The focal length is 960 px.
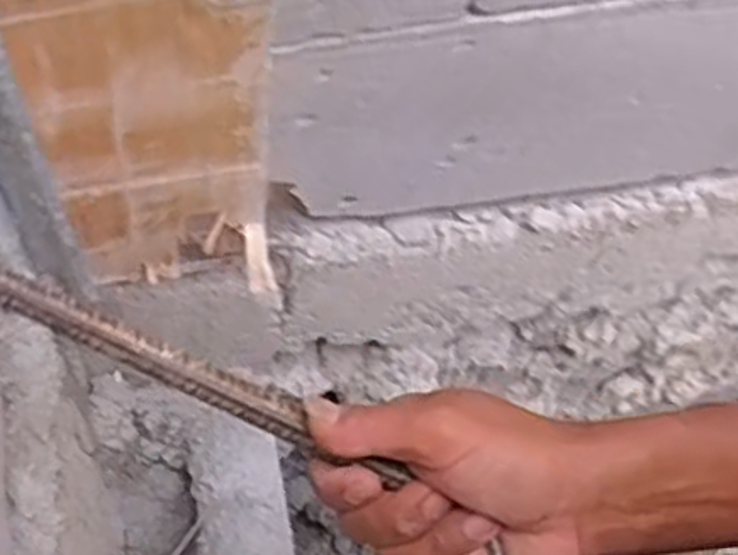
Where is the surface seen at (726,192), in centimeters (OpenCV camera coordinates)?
(27.2, -6.1, 81.9)

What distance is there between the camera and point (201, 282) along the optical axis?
76.9 centimetres

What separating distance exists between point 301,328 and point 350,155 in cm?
24.2

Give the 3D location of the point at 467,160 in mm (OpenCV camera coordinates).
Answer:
(65, -79, 709)

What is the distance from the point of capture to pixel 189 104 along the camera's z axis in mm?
566

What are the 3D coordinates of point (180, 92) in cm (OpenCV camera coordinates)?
(-10.8, -10.4, 55.5)

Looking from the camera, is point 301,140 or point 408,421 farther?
point 301,140

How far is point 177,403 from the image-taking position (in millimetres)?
940

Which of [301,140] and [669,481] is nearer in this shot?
[669,481]

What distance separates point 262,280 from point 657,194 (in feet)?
1.05

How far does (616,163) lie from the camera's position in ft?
2.51

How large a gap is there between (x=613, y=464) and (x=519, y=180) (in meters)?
0.40

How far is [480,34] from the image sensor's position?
593 millimetres

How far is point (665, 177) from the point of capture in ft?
2.62

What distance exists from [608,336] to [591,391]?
0.443 ft

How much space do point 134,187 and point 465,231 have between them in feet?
0.92

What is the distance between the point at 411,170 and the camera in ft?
2.33

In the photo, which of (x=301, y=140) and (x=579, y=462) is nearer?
(x=579, y=462)

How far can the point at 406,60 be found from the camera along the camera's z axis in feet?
1.96

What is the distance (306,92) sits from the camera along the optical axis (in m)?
0.60

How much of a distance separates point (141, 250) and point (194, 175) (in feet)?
0.31
